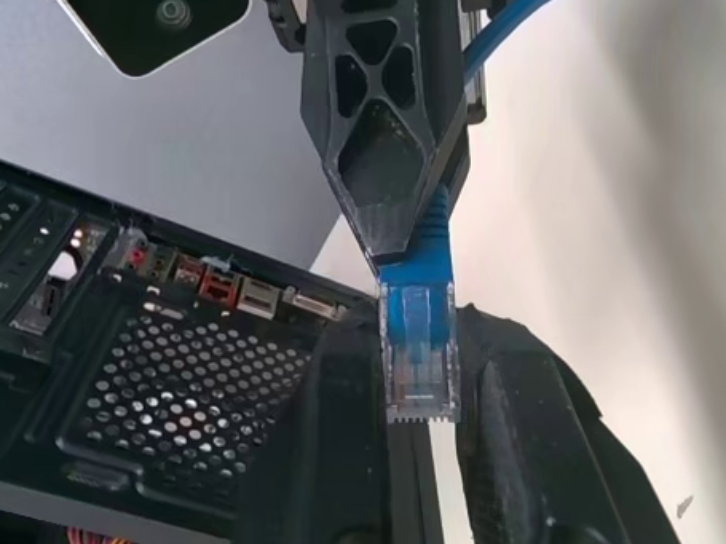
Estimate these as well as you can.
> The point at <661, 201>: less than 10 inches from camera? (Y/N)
Y
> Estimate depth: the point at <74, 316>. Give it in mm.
Approximately 276 millimeters.
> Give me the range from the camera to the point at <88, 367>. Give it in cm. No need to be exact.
Its depth is about 26 centimeters.
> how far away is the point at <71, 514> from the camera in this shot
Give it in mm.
The depth is 220 millimeters.
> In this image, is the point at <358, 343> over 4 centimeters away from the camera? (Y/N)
Y
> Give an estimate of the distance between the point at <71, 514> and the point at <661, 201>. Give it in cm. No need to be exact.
About 23 centimeters, straight-line.
